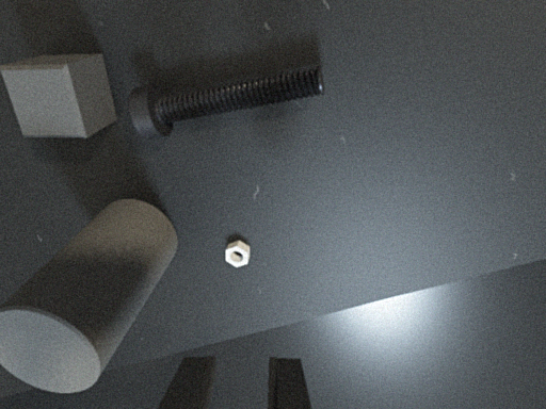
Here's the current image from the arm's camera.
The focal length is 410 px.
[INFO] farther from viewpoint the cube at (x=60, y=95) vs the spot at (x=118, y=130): the spot at (x=118, y=130)
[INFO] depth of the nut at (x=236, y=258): 18.4 centimeters
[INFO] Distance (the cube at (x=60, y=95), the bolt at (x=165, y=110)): 3.4 centimeters
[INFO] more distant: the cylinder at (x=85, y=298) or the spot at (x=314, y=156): the spot at (x=314, y=156)
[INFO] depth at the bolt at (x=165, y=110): 14.4 centimeters
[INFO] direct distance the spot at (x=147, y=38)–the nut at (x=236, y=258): 9.6 centimeters
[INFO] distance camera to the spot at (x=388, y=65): 13.8 centimeters
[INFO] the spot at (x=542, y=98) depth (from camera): 13.6 centimeters
